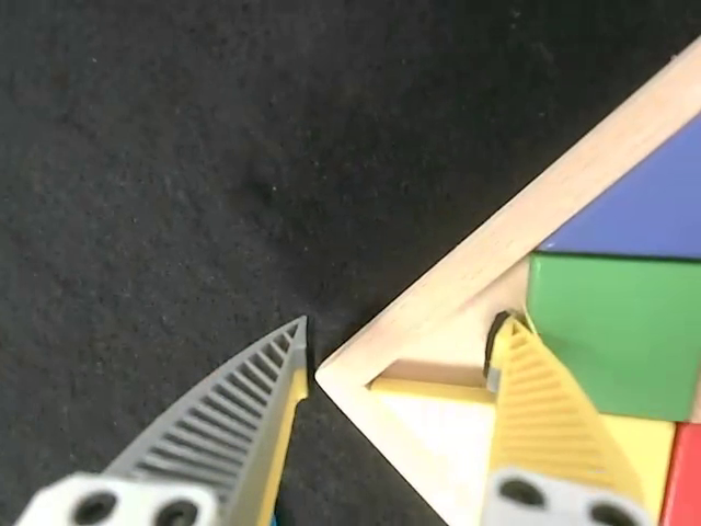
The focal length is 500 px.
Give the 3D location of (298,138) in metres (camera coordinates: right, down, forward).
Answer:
(-0.011, -0.031, 0.130)

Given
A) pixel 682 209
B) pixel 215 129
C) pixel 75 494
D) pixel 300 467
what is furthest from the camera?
pixel 300 467

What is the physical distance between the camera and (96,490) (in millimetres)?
72

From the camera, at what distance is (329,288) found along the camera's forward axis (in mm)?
140

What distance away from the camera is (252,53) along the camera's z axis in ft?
0.414

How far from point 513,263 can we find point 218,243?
79 millimetres

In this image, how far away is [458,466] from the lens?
13.8 cm

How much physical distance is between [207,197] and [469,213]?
7.1cm

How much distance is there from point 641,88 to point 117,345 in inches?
6.23

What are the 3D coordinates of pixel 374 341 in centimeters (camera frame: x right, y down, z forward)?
(0.9, 2.3, 13.3)

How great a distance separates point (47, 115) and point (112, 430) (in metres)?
0.101

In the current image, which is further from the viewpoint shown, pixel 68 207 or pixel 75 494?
pixel 68 207

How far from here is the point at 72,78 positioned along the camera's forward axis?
0.444 feet

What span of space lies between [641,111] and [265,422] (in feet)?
0.338

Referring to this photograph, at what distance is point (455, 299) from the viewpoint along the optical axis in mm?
127

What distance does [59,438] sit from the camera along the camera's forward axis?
0.170 meters

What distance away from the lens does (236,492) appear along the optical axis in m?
0.077

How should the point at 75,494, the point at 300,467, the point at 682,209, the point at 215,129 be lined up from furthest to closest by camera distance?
the point at 300,467, the point at 215,129, the point at 682,209, the point at 75,494

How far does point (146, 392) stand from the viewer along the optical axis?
160 mm

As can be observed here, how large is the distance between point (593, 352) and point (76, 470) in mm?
169

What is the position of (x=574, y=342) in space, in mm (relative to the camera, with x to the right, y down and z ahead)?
(58, 21, 123)

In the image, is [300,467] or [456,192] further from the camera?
[300,467]

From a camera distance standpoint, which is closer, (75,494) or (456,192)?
(75,494)
